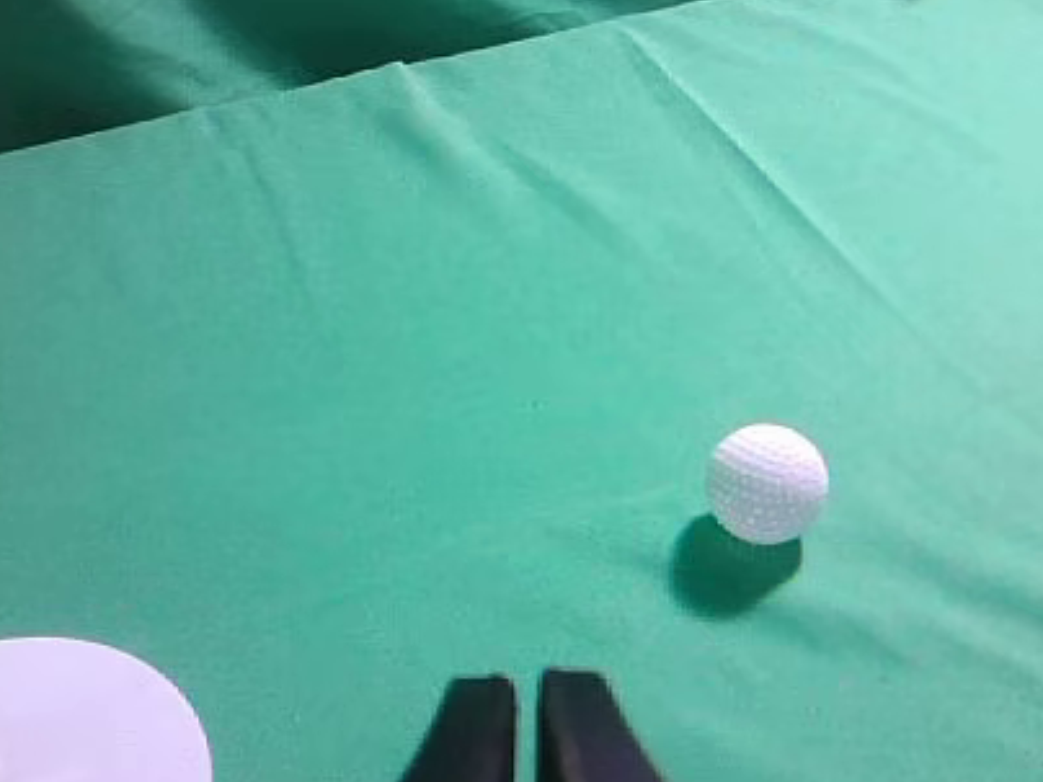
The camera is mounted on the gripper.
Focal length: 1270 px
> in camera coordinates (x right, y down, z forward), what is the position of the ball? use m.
(0.084, 0.014, 0.409)
